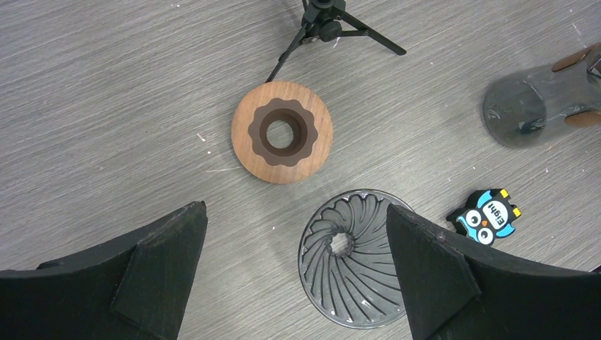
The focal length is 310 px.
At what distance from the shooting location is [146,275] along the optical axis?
0.301ft

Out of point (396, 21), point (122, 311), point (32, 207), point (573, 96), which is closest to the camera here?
point (122, 311)

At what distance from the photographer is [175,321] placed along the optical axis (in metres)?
0.113

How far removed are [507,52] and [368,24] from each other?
17.8cm

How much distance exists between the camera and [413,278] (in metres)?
0.113

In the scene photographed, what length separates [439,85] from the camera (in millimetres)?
356

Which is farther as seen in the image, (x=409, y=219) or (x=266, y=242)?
(x=266, y=242)

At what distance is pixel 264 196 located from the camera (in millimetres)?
319

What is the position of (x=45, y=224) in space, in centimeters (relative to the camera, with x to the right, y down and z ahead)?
(-24.5, 5.0, 29.0)

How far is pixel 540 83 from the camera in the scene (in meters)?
0.295

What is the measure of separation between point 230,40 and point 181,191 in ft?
0.554

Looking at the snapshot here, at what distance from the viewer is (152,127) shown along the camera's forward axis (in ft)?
1.020

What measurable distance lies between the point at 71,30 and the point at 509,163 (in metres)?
0.502

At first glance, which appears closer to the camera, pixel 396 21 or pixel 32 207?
pixel 32 207

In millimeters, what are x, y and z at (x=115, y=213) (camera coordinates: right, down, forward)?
(-182, 41, 299)

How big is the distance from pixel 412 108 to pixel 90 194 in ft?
1.154

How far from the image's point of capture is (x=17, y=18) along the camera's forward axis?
303 millimetres
